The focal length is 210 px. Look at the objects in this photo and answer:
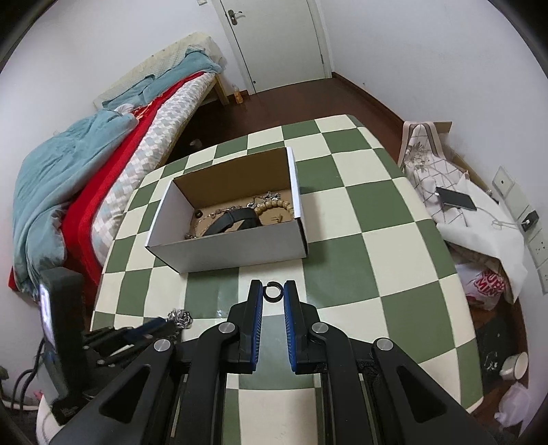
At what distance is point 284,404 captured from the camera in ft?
0.50

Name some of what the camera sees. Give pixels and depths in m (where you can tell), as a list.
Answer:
- phone (456,199)
- beaded bracelet (275,204)
- small black ring (273,293)
- black band (233,221)
- white cardboard box (233,250): 0.222 m
- bed (86,164)

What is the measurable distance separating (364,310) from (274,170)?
8.20 inches

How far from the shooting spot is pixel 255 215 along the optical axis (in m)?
0.24

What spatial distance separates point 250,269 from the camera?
0.25 m

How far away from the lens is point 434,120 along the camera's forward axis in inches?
26.02

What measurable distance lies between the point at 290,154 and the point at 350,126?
0.23 m

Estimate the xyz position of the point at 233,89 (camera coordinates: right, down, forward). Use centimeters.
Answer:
(-41.8, -153.3, 186.1)

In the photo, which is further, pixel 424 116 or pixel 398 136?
pixel 398 136

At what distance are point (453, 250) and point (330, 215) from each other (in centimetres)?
53.9

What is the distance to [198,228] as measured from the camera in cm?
30.9

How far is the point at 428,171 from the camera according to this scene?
547 mm

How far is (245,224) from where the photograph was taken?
0.779ft

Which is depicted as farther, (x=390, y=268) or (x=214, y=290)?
(x=214, y=290)

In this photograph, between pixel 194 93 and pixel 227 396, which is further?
pixel 194 93

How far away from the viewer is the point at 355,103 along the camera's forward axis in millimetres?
1334

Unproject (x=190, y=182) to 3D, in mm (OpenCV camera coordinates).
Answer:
(-122, -74, 289)

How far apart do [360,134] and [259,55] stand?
2029 millimetres
